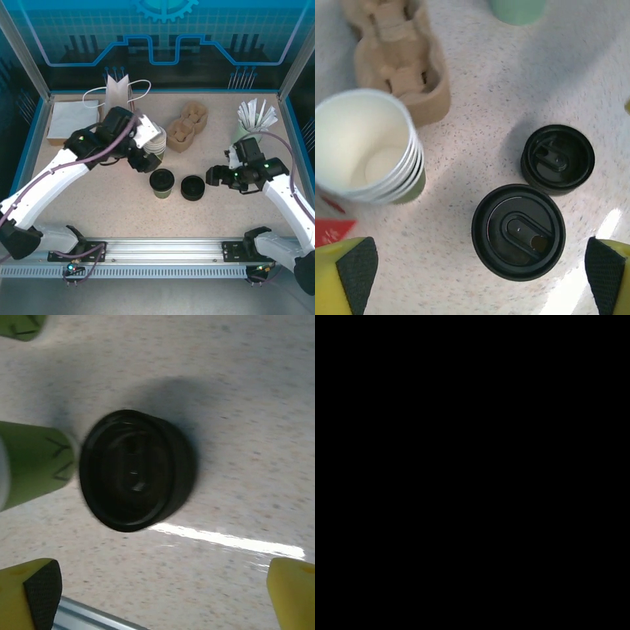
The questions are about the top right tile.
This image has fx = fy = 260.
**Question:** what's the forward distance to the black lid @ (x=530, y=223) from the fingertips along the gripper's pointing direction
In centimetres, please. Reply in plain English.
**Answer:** The black lid @ (x=530, y=223) lies ahead of the gripper tips, along the gripper axis, by 11.6 cm.

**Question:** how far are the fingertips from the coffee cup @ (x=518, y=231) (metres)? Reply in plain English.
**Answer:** The separation between the fingertips and the coffee cup @ (x=518, y=231) measures 0.150 m.

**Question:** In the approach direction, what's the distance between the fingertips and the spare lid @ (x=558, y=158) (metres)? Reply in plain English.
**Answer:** The fingertips would draw even with the spare lid @ (x=558, y=158) after a forward move of 0.241 m.

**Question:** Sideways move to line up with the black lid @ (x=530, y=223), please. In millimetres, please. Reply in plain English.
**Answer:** Lining my fingers up with the black lid @ (x=530, y=223) takes a sideways move of 45 mm right.

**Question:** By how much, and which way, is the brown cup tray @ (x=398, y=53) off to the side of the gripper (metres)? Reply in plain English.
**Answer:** The side-to-side move that centers the gripper on the brown cup tray @ (x=398, y=53) is 0.107 m left.

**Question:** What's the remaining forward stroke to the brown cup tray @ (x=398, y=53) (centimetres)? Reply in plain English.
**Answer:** Ignoring sideways offset, the brown cup tray @ (x=398, y=53) is ahead of the fingertips along the gripper's axis by 28.0 cm.

